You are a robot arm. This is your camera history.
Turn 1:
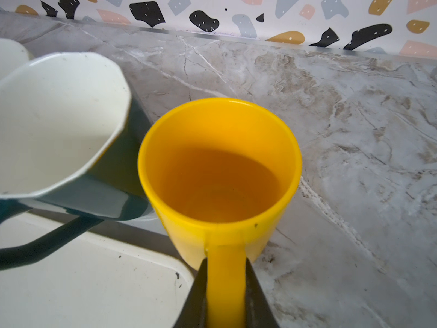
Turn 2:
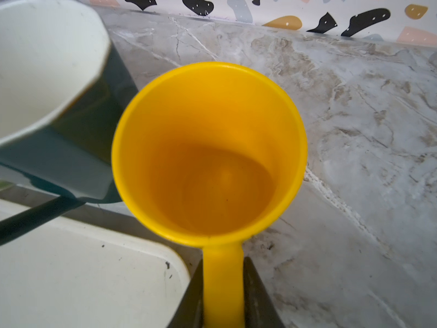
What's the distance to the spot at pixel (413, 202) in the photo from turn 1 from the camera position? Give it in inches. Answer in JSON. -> {"value_in": 6.7}
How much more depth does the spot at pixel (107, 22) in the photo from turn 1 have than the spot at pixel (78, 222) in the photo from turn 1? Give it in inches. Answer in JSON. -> {"value_in": 8.0}
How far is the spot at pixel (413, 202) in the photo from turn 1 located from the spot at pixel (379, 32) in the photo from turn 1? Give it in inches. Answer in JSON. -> {"value_in": 9.1}
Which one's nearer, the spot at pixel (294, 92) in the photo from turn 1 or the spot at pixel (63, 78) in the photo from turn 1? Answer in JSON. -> {"value": "spot at pixel (63, 78) in the photo from turn 1"}
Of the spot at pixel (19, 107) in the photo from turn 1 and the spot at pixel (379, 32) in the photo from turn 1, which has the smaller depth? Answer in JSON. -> {"value": "spot at pixel (19, 107) in the photo from turn 1"}
